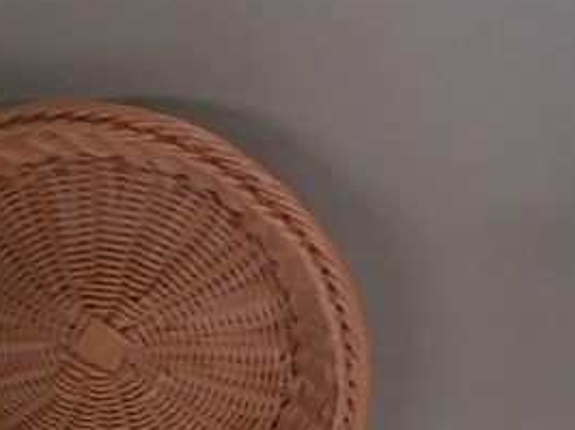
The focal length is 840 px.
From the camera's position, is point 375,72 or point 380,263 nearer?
point 375,72

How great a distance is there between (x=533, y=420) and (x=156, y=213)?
25.2cm

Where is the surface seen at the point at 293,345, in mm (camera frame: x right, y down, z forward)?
(3, 74, 476)

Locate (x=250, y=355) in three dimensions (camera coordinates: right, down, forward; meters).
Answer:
(-0.021, 0.080, 0.475)

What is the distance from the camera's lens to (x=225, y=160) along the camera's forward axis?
400 mm

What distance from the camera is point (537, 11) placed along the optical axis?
1.414 ft

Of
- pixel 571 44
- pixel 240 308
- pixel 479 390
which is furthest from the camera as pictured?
pixel 479 390

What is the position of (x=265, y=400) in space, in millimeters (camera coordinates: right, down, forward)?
(-13, 107, 485)

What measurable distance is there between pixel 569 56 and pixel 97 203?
0.258 metres

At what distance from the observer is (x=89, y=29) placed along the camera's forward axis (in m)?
0.434

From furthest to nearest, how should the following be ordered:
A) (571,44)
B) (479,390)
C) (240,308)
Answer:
(479,390), (240,308), (571,44)

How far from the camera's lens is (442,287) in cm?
47.8

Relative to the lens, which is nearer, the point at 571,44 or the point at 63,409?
the point at 571,44

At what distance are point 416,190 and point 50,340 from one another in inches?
8.88

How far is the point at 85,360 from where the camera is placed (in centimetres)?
48.2

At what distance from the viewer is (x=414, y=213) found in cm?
46.4

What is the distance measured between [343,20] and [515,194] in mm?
132

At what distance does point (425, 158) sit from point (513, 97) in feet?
0.178

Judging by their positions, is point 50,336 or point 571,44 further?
point 50,336

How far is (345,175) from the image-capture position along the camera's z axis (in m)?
0.458

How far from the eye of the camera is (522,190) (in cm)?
46.0

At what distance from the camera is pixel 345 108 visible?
44.7 centimetres

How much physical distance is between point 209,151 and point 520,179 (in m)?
0.172
